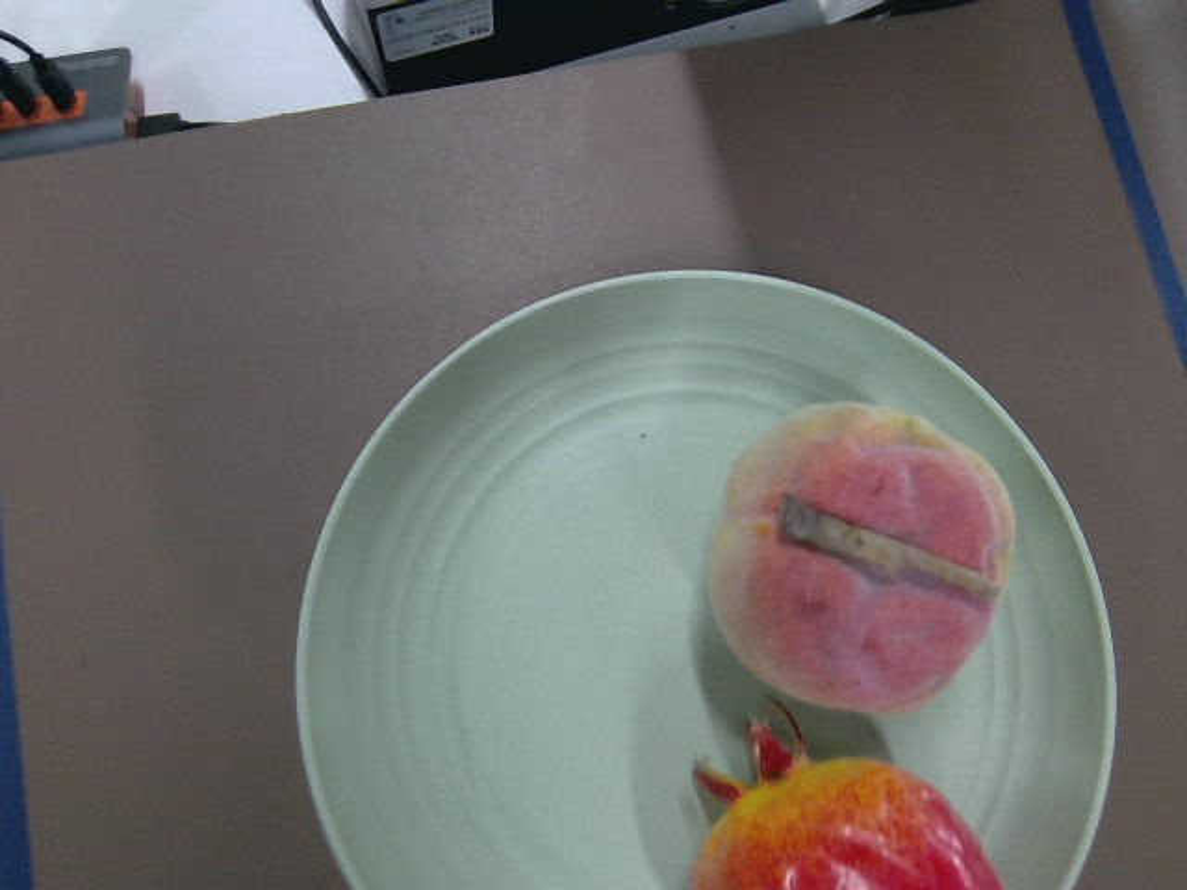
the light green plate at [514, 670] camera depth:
26 cm
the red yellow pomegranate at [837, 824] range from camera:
19 cm
